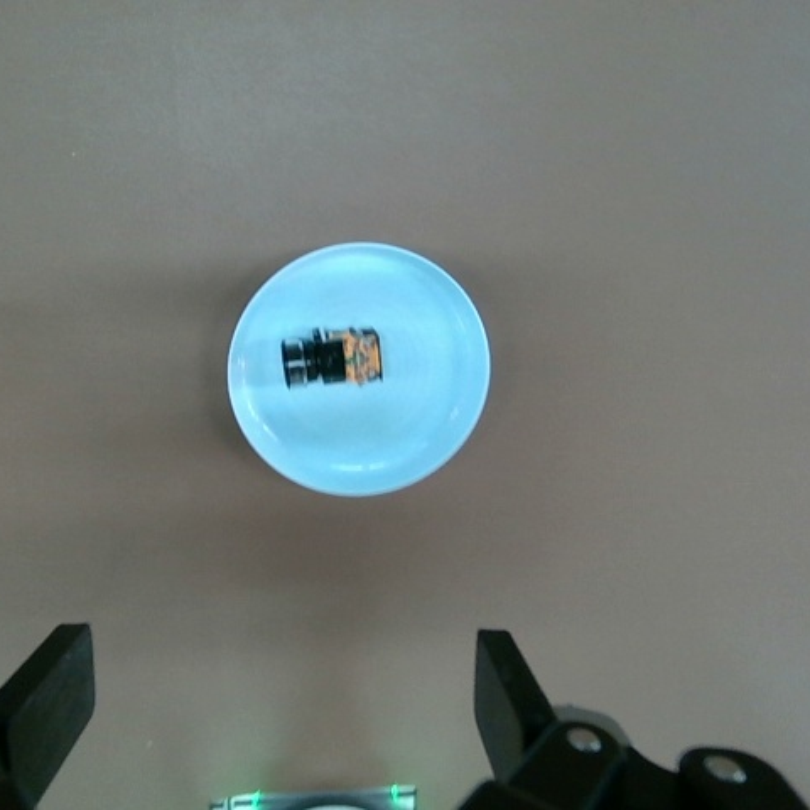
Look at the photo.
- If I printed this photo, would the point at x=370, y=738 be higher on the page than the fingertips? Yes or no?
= no
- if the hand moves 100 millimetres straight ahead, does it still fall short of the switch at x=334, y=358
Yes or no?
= yes
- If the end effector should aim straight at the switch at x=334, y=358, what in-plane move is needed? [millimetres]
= 15 right, 60 up
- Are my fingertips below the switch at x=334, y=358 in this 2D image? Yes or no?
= yes
